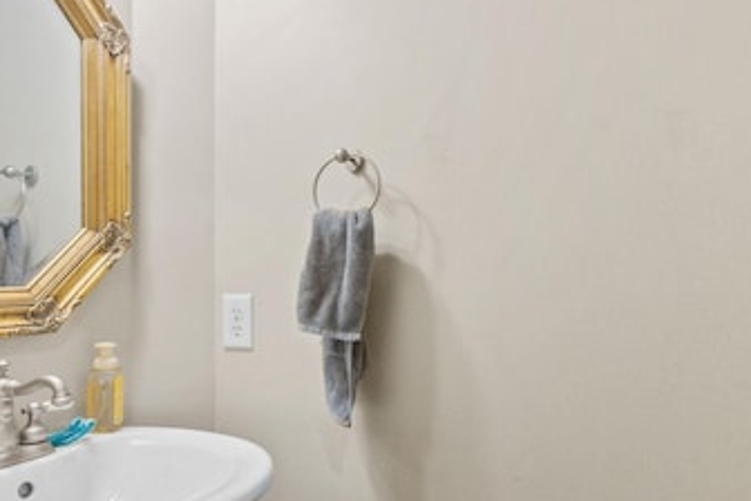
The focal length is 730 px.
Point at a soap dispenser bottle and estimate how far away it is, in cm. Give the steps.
Location: (106, 390)
Endpoints: (103, 343), (106, 432)
Size in the image = sqrt((106 - 103)^2 + (432 - 343)^2) = 89 px
Actual size: about 14.6 cm
Distance from the camera = focal length * actual size / size in the image = 730 * 14.6 / 89 = 119.8 cm
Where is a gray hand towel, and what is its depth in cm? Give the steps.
Location: (338, 300)
Endpoints: (338, 211), (340, 423)
Size in the image = sqrt((340 - 338)^2 + (423 - 211)^2) = 212 px
Actual size: about 34.8 cm
Distance from the camera = focal length * actual size / size in the image = 730 * 34.8 / 212 = 119.8 cm
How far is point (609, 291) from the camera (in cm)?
114.0
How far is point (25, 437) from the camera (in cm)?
101.1
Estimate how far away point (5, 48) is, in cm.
106.3
